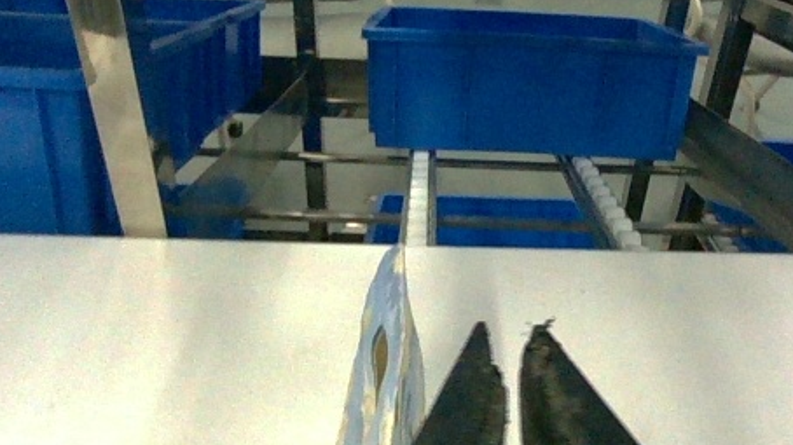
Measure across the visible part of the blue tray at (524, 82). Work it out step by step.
Real size ≈ 42.6 cm
Endpoints: (369, 75), (688, 90)
Size in pixels = √((688 − 369)² + (90 − 75)²) = 319 px
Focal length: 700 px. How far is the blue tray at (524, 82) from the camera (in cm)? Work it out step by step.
Distance = focal length × real size ÷ size in pixels = 700 × 42.6 ÷ 319 = 93.5 cm
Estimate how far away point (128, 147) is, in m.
0.53
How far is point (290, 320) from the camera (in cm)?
51.0
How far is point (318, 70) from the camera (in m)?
1.22
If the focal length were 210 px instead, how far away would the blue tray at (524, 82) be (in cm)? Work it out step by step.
Distance = focal length × real size ÷ size in pixels = 210 × 42.6 ÷ 319 = 28.0 cm
